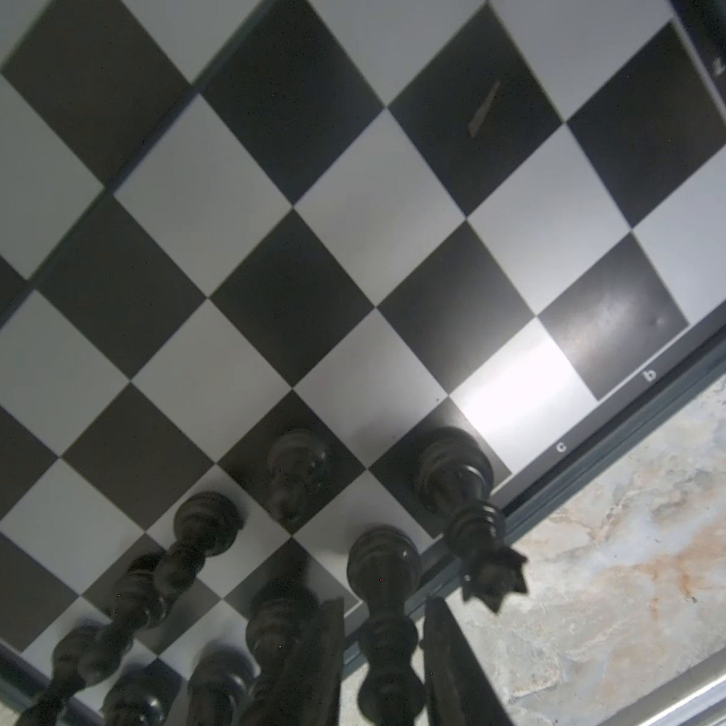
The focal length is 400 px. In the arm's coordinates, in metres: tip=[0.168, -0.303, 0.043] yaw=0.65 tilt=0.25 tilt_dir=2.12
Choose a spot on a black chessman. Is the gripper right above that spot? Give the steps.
Black chessman: at (454, 480)
Spot straight below the gripper: (378, 566)
Gap right in the image ≈ 0.017 m
Gap up in the image ≈ 0.029 m
Image right, in the arm's axes = (cos(yaw), sin(yaw)) = (cos(0.65), sin(0.65)) = (0.796, 0.605)
Image up, in the arm's axes = (-sin(yaw), cos(yaw)) = (-0.605, 0.796)
Move = gap right × image right + gap up × image up = 0.017 × (0.796, 0.605) + 0.029 × (-0.605, 0.796) = (-0.004, 0.033) m
New position = tip + move = (0.168, -0.303) + (-0.004, 0.033) = (0.164, -0.270) m
Length of the move = √((-0.004)² + 0.033²) = 0.033 m
Lined up (within 0.02 m)? 0.033 ≥ 0.02, so no
